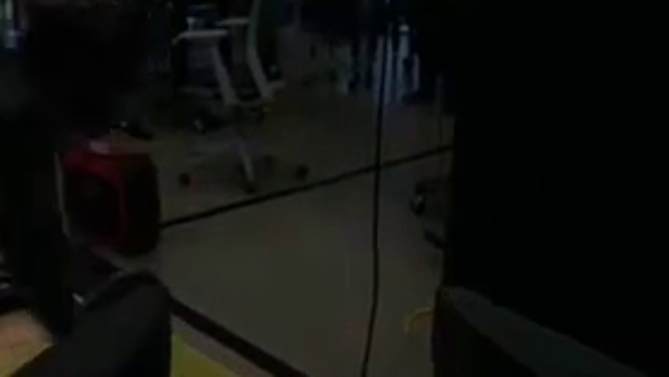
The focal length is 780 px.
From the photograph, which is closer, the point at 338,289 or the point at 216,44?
the point at 338,289

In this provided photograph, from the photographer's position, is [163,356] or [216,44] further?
[216,44]

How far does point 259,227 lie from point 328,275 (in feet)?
1.772

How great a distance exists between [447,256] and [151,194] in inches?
60.43

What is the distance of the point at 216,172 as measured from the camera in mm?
4004

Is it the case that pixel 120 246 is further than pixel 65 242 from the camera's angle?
Yes

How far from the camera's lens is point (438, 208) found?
3.448m

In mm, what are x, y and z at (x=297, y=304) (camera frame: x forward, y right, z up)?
(2607, -130, -388)

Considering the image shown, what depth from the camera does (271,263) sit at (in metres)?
2.923

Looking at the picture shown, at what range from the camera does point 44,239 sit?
219mm

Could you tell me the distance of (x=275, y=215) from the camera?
3.410 m

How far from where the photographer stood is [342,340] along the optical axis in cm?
239.3

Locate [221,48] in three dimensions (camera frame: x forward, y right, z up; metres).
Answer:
(3.825, -0.570, 0.696)

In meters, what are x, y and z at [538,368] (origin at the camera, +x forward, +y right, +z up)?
(0.082, 0.020, -0.018)

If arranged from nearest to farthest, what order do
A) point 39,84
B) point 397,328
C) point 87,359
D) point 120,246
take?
point 87,359 < point 39,84 < point 397,328 < point 120,246

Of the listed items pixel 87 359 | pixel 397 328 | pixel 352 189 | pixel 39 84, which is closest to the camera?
pixel 87 359

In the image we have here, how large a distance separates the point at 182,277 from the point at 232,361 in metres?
0.605

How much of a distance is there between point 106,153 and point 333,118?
2.008m

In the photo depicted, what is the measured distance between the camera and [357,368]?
2.249 meters

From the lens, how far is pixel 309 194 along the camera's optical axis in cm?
371.0

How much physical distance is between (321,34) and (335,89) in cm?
33.7

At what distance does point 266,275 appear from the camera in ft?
9.274

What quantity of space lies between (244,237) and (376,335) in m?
0.909
